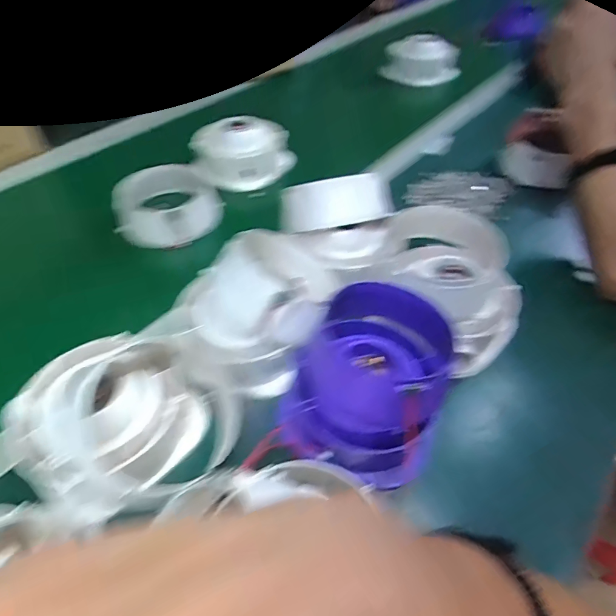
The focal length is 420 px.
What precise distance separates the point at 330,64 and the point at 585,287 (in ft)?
2.681

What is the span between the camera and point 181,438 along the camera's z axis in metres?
0.368

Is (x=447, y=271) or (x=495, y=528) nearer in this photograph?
(x=447, y=271)

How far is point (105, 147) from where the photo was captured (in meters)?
0.728

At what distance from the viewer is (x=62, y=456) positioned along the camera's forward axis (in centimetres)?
30.7

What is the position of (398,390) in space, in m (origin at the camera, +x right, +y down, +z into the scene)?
(0.064, 0.058, 0.296)

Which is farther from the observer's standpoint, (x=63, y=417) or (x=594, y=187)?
(x=594, y=187)

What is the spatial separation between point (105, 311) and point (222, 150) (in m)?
0.423

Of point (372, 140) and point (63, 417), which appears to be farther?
point (372, 140)

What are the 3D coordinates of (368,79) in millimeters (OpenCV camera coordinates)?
(153, -575, 1046)

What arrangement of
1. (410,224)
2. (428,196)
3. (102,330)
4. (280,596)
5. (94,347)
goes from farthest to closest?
(102,330)
(428,196)
(410,224)
(94,347)
(280,596)

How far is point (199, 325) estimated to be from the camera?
15.60 inches

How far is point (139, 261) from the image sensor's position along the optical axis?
84.7 centimetres

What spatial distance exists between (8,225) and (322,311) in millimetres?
639

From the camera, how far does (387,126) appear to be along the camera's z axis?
1000mm

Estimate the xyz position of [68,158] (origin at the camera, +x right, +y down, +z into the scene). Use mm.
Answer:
(-401, -250, 697)

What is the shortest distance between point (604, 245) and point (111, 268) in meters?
0.802

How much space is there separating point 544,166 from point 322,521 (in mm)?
647

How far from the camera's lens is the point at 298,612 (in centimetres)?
9.3

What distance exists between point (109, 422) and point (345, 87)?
99.7cm

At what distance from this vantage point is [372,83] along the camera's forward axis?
3.406 feet

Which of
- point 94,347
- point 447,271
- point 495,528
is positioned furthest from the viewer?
point 495,528

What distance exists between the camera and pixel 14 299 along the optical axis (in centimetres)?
72.7
